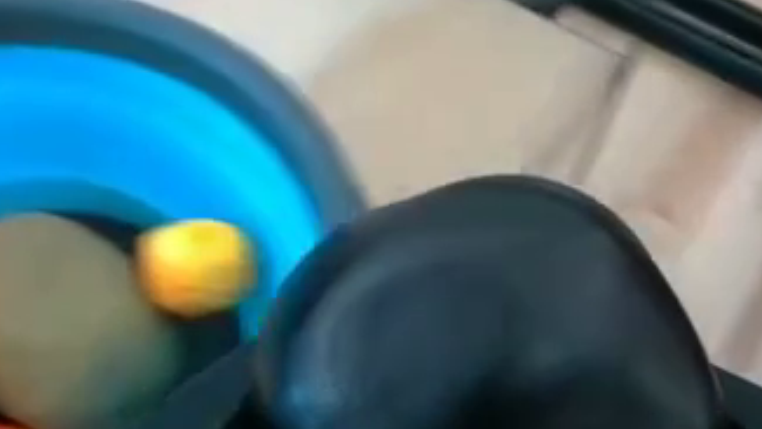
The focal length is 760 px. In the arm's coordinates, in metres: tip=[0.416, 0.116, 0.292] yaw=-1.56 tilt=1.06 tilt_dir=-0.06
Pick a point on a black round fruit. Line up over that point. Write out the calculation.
Black round fruit: pixel (484, 406)
Where the gripper would land: (465, 371)
Offset right in the picture ≈ -0.005 m (measured in the arm's xy plane; from this camera angle, the point appears right of the landing spot)
Offset up in the picture ≈ -0.022 m
Picture right, in the arm's axes = (cos(yaw), sin(yaw)) = (cos(-1.56), sin(-1.56)) = (0.011, -1.000)
Picture up, in the arm's axes = (-sin(yaw), cos(yaw)) = (1.000, 0.011)
Move = offset right × picture right + offset up × picture up = -0.005 × (0.011, -1.000) + (-0.022) × (1.000, 0.011) = (-0.022, 0.005) m
New position = tip + move = (0.416, 0.116) + (-0.022, 0.005) = (0.394, 0.121) m
Distance to move = √((-0.022)² + 0.005²) = 0.023 m
Lined up before moving (within 0.02 m)? 0.023 ≥ 0.02, so no
